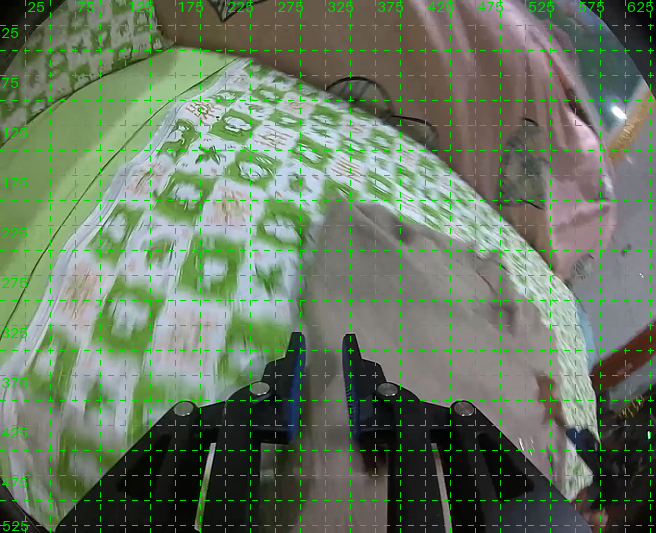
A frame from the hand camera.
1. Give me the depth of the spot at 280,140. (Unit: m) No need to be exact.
Roughly 0.23 m.
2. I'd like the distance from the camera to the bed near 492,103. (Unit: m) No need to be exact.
Roughly 0.26 m.
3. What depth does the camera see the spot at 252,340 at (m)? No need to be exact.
Roughly 0.15 m.
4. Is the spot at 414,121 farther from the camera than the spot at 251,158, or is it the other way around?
It would be the spot at 414,121.
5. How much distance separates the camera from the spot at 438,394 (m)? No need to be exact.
0.17 m from the camera.
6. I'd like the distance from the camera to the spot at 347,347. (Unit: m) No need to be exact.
Roughly 0.11 m from the viewpoint.
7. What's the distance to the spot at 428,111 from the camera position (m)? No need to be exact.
That's 0.31 m.
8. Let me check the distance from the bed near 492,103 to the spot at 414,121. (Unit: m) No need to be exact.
Just about 0.15 m.
